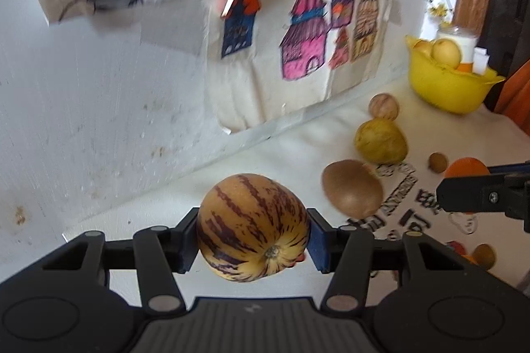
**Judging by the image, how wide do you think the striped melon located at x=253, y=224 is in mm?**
47 mm

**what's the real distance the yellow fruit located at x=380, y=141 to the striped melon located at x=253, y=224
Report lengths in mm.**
267 mm

